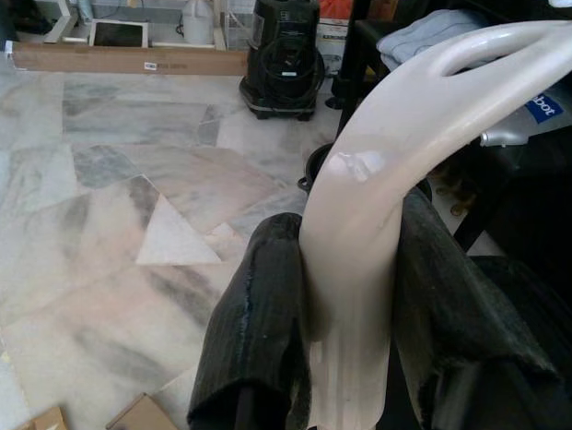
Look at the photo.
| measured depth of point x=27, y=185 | 102 cm |
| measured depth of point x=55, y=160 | 111 cm |
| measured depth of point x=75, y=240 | 92 cm |
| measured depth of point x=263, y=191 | 111 cm |
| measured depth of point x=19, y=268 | 85 cm |
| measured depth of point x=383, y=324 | 8 cm |
